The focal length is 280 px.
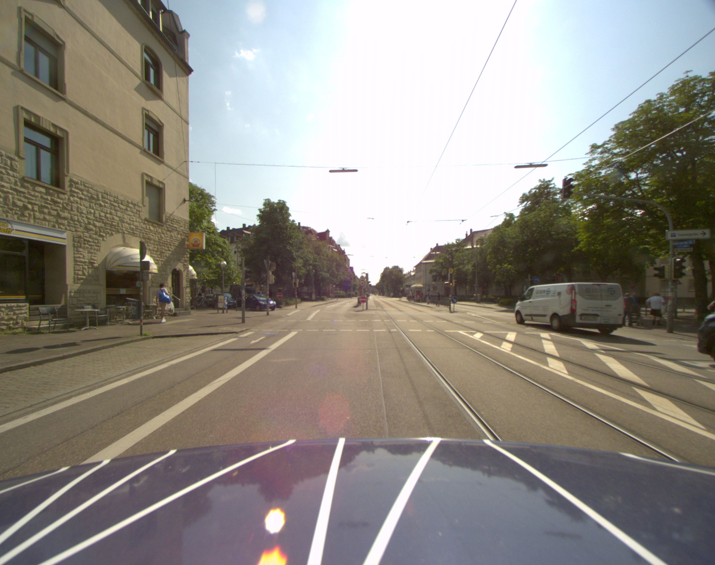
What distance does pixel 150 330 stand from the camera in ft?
35.6

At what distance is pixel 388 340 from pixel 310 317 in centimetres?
975

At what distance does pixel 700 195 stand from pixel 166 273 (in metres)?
32.3

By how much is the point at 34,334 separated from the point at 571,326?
1879 cm

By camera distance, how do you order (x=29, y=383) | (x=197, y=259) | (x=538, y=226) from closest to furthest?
(x=29, y=383) < (x=197, y=259) < (x=538, y=226)

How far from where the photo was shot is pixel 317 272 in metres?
54.0

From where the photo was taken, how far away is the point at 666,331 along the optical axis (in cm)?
1360

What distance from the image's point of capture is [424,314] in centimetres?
2190

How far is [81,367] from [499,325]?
53.7ft

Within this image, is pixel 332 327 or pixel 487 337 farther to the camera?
pixel 332 327

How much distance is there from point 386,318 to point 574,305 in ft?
32.6

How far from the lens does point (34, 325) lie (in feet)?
29.2

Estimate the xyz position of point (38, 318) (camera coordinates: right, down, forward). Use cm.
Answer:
(-1081, 123, 889)

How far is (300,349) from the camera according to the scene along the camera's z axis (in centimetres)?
838

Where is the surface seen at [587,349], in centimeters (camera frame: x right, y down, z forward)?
(681, 202, 866)

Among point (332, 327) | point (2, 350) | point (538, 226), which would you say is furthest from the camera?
point (538, 226)

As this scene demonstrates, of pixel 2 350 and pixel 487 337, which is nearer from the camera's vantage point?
pixel 2 350

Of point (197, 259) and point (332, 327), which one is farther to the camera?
point (197, 259)

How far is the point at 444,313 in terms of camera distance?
2300cm

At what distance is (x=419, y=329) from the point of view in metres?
12.9

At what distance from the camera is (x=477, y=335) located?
37.2 feet

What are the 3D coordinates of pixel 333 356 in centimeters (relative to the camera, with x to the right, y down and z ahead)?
(-66, 199, 745)

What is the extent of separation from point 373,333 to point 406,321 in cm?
539
